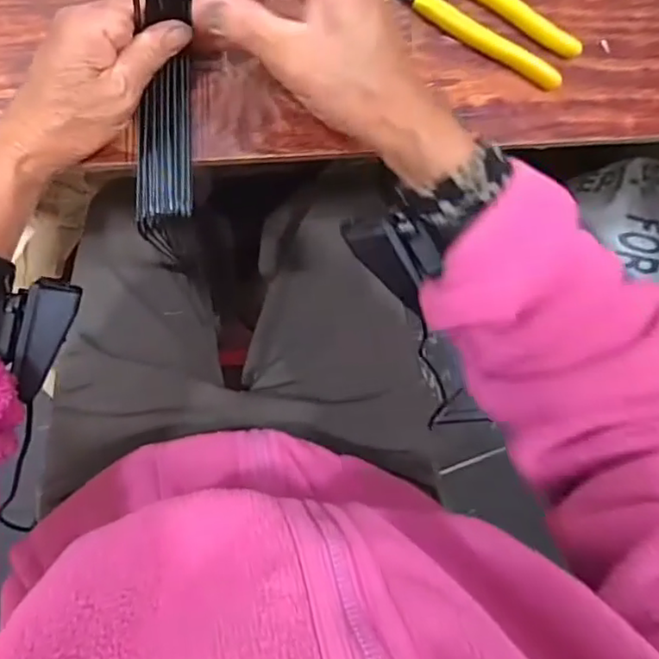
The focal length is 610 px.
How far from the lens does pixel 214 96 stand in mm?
374

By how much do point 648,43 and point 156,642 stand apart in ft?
1.525

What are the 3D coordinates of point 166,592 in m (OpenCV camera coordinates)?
(-0.074, 0.112, 0.278)

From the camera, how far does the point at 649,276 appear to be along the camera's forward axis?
2.952 feet

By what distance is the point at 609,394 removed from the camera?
32.6cm

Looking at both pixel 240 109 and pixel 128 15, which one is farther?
pixel 240 109

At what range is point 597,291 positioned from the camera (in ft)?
1.088

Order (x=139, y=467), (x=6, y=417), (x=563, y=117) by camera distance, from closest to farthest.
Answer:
1. (x=6, y=417)
2. (x=563, y=117)
3. (x=139, y=467)

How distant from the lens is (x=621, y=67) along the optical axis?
0.423 metres

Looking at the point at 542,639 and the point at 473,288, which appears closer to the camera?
the point at 542,639

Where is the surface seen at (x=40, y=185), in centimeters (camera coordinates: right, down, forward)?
(-16.1, -8.0, 31.1)

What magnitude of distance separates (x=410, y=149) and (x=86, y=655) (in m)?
0.256

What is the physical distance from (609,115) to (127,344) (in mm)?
446

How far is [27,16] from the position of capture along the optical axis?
0.349 metres

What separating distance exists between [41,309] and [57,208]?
1.308 feet

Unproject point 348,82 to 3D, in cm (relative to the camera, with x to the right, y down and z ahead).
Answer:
(0.8, -12.0, 28.6)

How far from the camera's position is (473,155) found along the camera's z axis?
0.996ft

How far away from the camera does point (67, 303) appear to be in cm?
33.7

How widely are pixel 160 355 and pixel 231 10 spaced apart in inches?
15.60

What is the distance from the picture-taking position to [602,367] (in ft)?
1.076

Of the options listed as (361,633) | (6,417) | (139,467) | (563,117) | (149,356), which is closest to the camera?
(361,633)

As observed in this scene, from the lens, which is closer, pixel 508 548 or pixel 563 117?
pixel 508 548

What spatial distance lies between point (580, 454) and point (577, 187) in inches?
30.55
